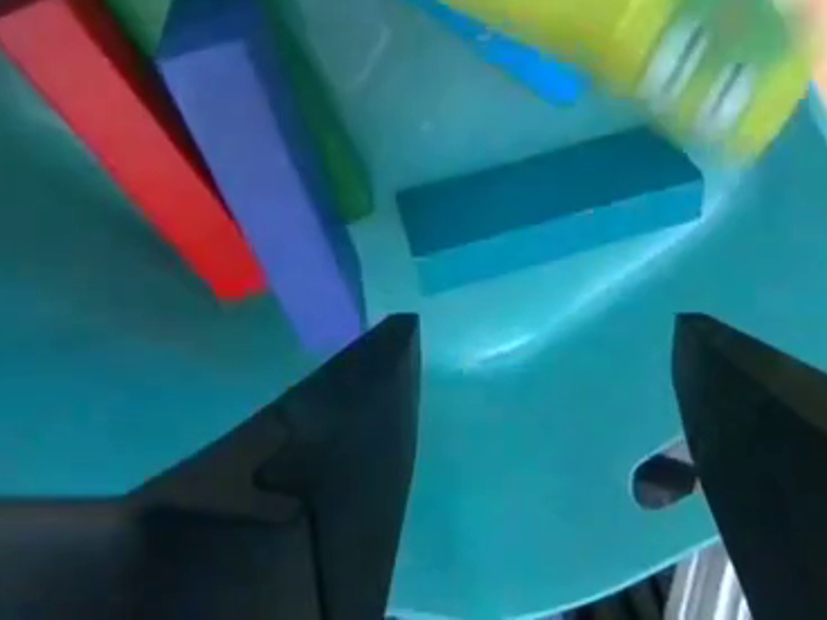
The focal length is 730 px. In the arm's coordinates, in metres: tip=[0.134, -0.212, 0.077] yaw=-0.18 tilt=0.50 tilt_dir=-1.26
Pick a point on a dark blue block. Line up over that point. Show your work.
Dark blue block: pixel (225, 79)
Where the gripper would land: (426, 59)
Error right in the picture ≈ -0.039 m
Error up in the picture ≈ 0.023 m, after correcting for the viewing angle (in raw pixels, the point is below the landing spot)
Picture right, in the arm's axes = (cos(yaw), sin(yaw)) = (cos(-0.18), sin(-0.18)) = (0.984, -0.179)
Picture up, in the arm's axes = (-sin(yaw), cos(yaw)) = (0.179, 0.984)
Move = error right · picture right + error up · picture up = -0.039 · (0.984, -0.179) + 0.023 · (0.179, 0.984) = (-0.034, 0.030) m
New position = tip + move = (0.134, -0.212) + (-0.034, 0.030) = (0.100, -0.182) m
Distance to move = √((-0.034)² + 0.030²) = 0.045 m
Lined up before moving (within 0.02 m)? 0.045 ≥ 0.02, so no
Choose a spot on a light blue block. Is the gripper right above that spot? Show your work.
Light blue block: pixel (500, 219)
Where the gripper would land: (426, 59)
Error right in the picture ≈ 0.013 m
Error up in the picture ≈ -0.036 m
Picture right, in the arm's axes = (cos(yaw), sin(yaw)) = (cos(-0.18), sin(-0.18)) = (0.984, -0.179)
Picture up, in the arm's axes = (-sin(yaw), cos(yaw)) = (0.179, 0.984)
Move = error right · picture right + error up · picture up = 0.013 · (0.984, -0.179) + (-0.036) · (0.179, 0.984) = (0.006, -0.038) m
New position = tip + move = (0.134, -0.212) + (0.006, -0.038) = (0.140, -0.250) m
Distance to move = √(0.006² + (-0.038)²) = 0.038 m
Lined up (within 0.02 m)? 0.038 ≥ 0.02, so no
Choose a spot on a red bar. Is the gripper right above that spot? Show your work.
Red bar: pixel (50, 23)
Where the gripper would land: (426, 59)
Error right in the picture ≈ -0.066 m
Error up in the picture ≈ 0.031 m
Picture right, in the arm's axes = (cos(yaw), sin(yaw)) = (cos(-0.18), sin(-0.18)) = (0.984, -0.179)
Picture up, in the arm's axes = (-sin(yaw), cos(yaw)) = (0.179, 0.984)
Move = error right · picture right + error up · picture up = -0.066 · (0.984, -0.179) + 0.031 · (0.179, 0.984) = (-0.059, 0.042) m
New position = tip + move = (0.134, -0.212) + (-0.059, 0.042) = (0.075, -0.170) m
Distance to move = √((-0.059)² + 0.042²) = 0.072 m
Lined up (within 0.02 m)? 0.072 ≥ 0.02, so no
